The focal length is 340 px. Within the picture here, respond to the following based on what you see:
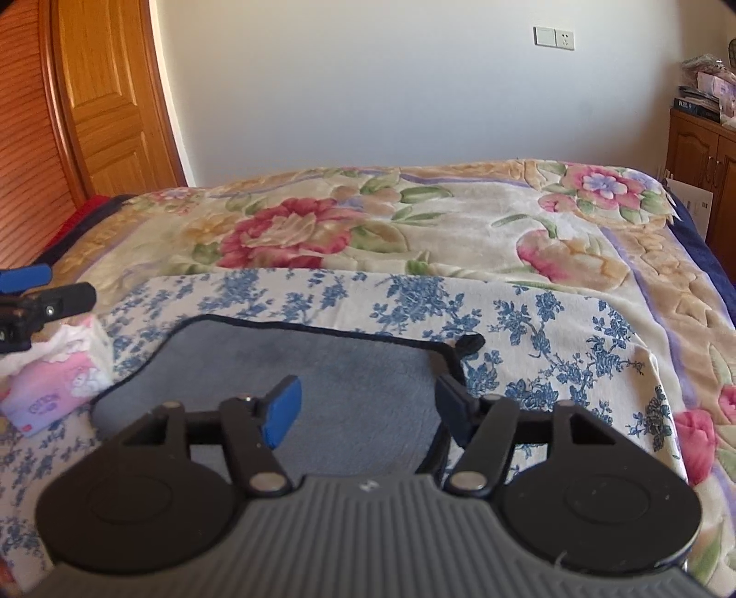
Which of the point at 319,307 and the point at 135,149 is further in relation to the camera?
the point at 135,149

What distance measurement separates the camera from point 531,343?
0.278m

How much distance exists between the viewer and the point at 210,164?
168.8 centimetres

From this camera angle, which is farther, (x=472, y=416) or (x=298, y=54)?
(x=298, y=54)

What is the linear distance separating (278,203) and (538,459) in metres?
0.665

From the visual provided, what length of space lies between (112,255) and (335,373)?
2.126ft

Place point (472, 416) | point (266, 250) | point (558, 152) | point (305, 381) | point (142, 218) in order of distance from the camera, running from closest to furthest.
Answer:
point (472, 416), point (305, 381), point (266, 250), point (142, 218), point (558, 152)

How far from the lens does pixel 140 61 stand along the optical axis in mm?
1154

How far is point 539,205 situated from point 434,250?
0.806 feet

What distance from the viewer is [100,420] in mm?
215

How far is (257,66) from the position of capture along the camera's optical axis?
1280 mm

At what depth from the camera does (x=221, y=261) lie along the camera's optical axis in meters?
0.527

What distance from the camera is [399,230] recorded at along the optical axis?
1.726 ft

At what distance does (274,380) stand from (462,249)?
1.004 feet

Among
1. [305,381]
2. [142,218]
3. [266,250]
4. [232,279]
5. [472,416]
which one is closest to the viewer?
[472,416]

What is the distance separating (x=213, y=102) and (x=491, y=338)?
1.836 metres

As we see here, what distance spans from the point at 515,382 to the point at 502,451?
0.202m

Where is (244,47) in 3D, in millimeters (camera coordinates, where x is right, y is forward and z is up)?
(-601, 1219, 1220)

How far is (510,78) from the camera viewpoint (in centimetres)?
108.8

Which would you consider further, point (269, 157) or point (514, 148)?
point (269, 157)

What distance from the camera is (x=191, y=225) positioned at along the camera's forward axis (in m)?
0.684

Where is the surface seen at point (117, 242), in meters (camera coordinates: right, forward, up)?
(-0.590, 0.626, 0.137)

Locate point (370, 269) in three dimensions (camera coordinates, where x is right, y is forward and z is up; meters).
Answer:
(0.001, 0.412, 0.039)
